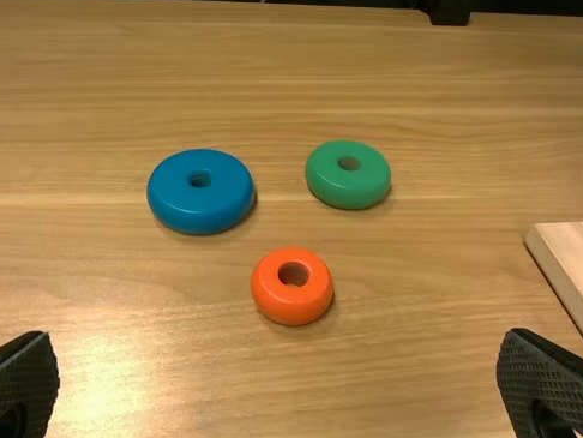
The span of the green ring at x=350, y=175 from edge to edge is 5.4 cm.
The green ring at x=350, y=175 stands 1.9 cm high.
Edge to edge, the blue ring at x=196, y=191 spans 6.5 cm.
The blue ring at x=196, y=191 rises 1.9 cm from the work surface.
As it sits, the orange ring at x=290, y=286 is 2.0 cm tall.
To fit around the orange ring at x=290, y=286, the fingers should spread 4.1 cm.
